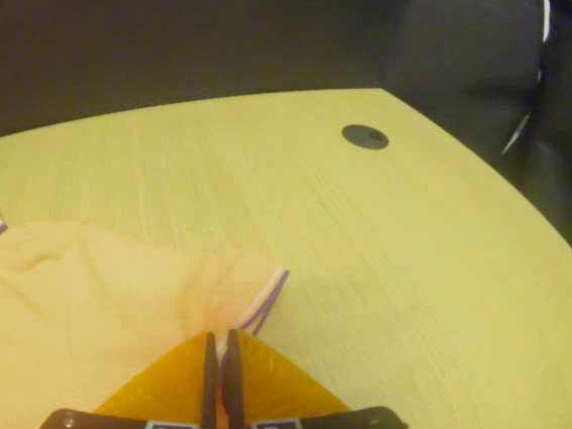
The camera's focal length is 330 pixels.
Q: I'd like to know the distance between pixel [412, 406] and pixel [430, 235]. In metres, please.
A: Approx. 0.141 metres.
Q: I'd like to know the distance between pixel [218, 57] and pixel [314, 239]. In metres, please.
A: Approx. 0.266 metres.
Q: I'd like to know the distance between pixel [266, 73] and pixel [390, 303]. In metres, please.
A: Approx. 0.330 metres.
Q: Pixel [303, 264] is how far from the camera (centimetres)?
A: Approx. 20.1 centimetres.
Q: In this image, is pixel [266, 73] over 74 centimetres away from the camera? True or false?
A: False.
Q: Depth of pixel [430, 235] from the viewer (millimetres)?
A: Approx. 231 millimetres.
